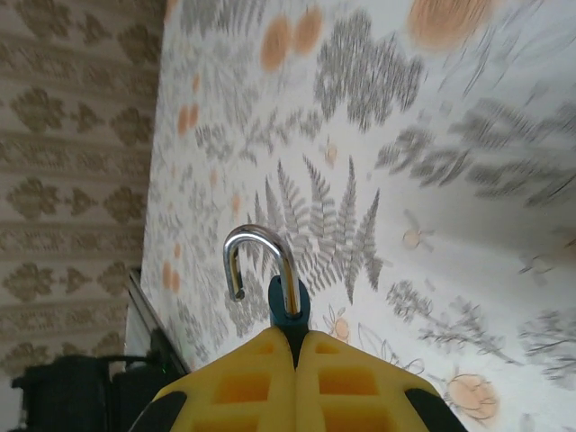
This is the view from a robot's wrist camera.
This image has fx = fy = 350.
Prompt: ok so the padlock at 290,304 and pixel 167,337, which one is further away from the camera in this shot
Response: As for the padlock at 290,304 and pixel 167,337, the farther away is pixel 167,337.

Prompt: So how far away from us is pixel 33,196 in this picture? (in centimeters)
Response: From where the picture was taken, pixel 33,196 is about 56.2 cm away.

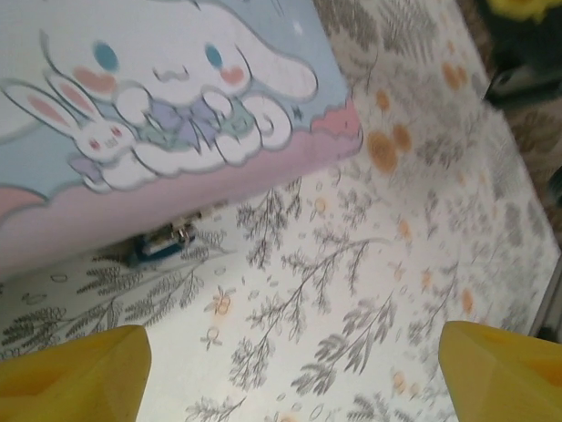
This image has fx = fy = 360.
Prompt: ok so pixel 177,190 and pixel 347,190, which one is further away from the camera in this shot
Response: As for pixel 177,190 and pixel 347,190, the farther away is pixel 347,190.

Prompt: So how far away from us is pixel 127,218 in this picture? (in centimeters)
Response: From where the picture was taken, pixel 127,218 is about 9.0 cm away.

